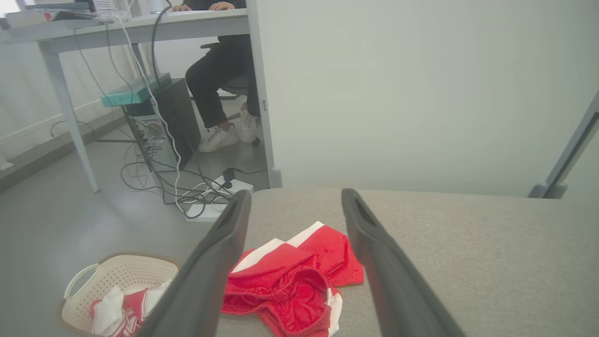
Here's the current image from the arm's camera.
closest to cam between the garment at (289, 280) and the pale laundry basket at (135, 269)? garment
Is the camera closer to the spot at pixel (214, 50) than to the spot at pixel (467, 116)? No.
Hey, which is nearer the camera, the spot at pixel (534, 145) or the spot at pixel (73, 150)? spot at pixel (534, 145)
